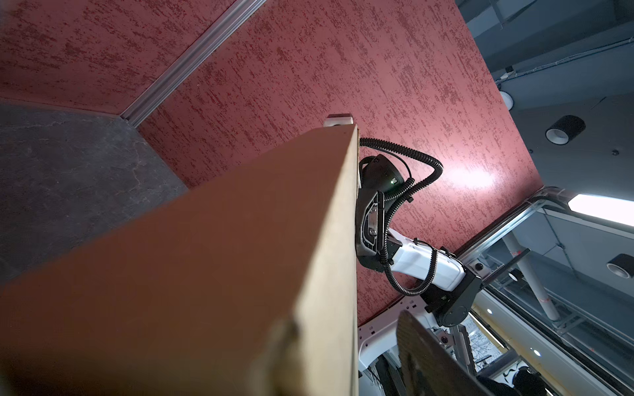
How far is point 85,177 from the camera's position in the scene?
39.3 cm

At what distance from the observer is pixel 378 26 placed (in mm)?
660

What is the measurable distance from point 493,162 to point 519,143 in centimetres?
10.4

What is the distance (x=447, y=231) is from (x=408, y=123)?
397 millimetres

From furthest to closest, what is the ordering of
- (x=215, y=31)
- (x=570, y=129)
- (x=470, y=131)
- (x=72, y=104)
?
(x=570, y=129) > (x=470, y=131) > (x=215, y=31) > (x=72, y=104)

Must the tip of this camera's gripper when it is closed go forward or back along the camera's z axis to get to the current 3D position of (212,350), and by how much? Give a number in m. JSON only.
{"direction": "back", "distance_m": 0.056}

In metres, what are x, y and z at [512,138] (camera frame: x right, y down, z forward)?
(0.676, -0.184, 0.761)

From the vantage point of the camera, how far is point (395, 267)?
0.37 metres

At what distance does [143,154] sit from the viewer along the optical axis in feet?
1.86

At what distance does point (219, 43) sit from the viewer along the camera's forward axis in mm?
633

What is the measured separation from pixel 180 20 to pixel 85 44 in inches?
7.67

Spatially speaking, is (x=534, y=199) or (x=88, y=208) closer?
(x=88, y=208)

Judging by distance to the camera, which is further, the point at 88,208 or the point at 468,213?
the point at 468,213

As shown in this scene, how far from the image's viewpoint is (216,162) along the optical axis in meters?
0.70

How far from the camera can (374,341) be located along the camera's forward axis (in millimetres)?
465

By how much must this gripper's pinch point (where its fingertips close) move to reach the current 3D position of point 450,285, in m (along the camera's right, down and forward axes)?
(0.269, 0.112, 0.343)

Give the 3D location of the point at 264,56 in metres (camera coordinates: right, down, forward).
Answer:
(-0.145, -0.382, 0.653)

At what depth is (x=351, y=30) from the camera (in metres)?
0.66

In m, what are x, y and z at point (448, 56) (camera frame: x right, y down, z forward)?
(0.415, -0.405, 0.692)

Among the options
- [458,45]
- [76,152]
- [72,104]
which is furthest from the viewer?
[458,45]

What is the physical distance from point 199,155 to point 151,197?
0.762 ft

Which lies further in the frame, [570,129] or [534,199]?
[570,129]

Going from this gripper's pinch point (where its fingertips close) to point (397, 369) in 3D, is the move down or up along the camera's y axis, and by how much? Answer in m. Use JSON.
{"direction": "down", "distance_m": 0.736}

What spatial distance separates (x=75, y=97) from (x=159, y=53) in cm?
19.8

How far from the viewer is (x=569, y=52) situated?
1892 millimetres

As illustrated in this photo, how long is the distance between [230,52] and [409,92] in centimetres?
55.2

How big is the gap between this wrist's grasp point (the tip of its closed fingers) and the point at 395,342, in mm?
479
